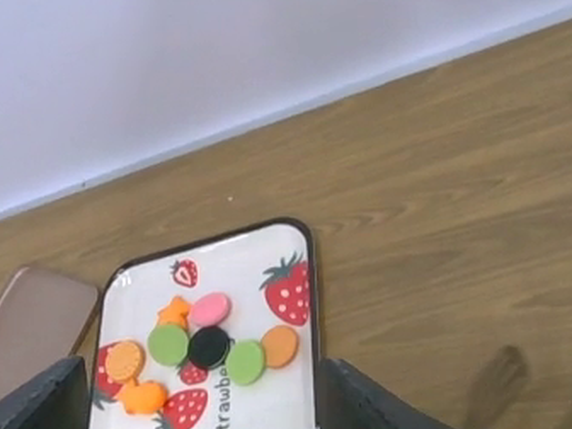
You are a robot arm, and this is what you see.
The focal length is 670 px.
The distance from the camera to the spot at column 19, row 218 exceeds that to the spot at column 445, row 186 by 265 millimeters.
Relative to the camera, the spot at column 411, row 99 sits at a depth of 747 millimeters.
The straight-line distance between the spot at column 324, row 264 and the spot at column 382, row 46 is 265 millimeters.
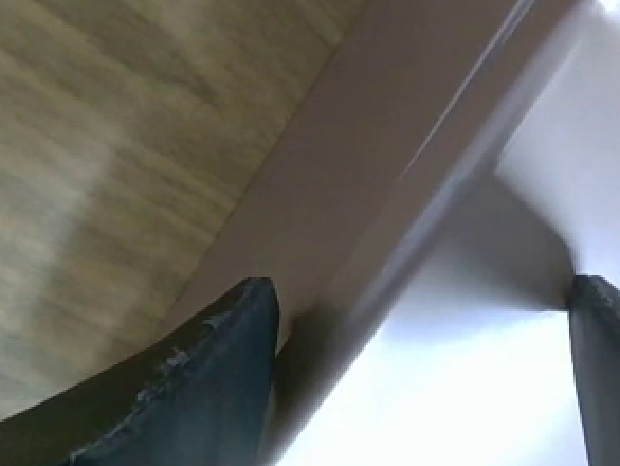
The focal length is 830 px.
The distance from the camera to the spot at column 331, row 138 exceeds that to the spot at column 390, row 350 by 30 millimeters.
Relative to the camera, the spot at column 390, row 51 sits at a depth of 166 millimeters.
The straight-line distance between the spot at column 81, row 32 and the spot at column 34, row 384 is 80 millimeters.
